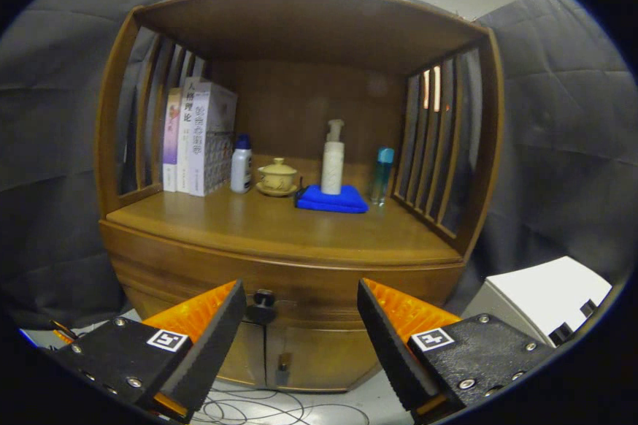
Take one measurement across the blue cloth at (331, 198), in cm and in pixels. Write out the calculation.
Physical span ≈ 12.7 cm
Edges: (300, 198), (363, 199)
Span in the image = sqrt((363 - 300)^2 + (199 - 198)^2) = 63 px
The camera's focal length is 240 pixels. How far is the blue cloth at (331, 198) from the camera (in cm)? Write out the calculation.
Distance = focal length * physical span / span in the image = 240 * 12.7 / 63 = 48.4 cm
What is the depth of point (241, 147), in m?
0.475
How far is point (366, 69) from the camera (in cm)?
52.2
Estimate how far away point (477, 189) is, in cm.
25.0
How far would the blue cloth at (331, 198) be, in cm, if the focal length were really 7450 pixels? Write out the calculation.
Distance = focal length * physical span / span in the image = 7450 * 12.7 / 63 = 1501.8 cm
